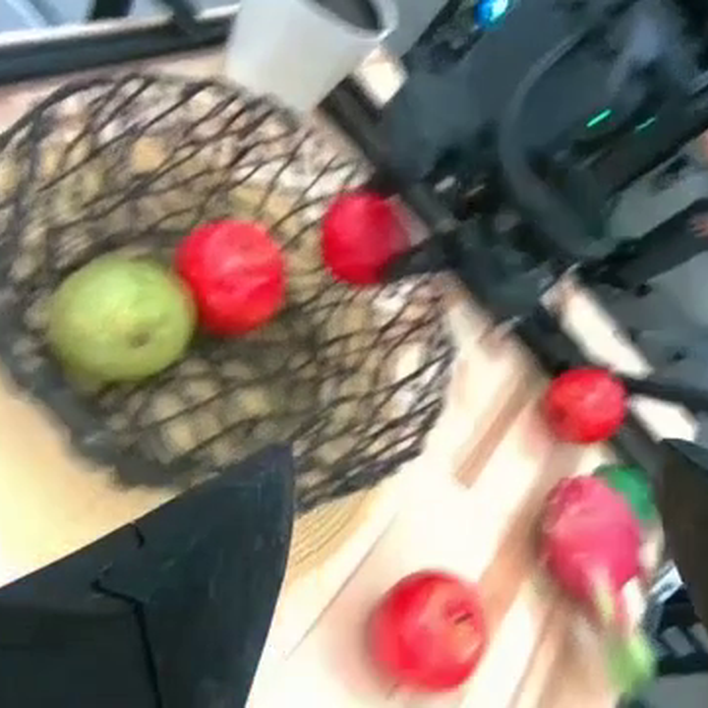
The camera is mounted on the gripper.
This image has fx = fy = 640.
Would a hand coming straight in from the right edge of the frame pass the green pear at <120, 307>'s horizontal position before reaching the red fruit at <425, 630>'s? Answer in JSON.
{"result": "no"}
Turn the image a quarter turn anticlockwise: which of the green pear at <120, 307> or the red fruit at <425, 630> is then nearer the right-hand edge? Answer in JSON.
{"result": "the red fruit"}
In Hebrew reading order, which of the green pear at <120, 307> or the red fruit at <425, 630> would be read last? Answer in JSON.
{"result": "the green pear"}
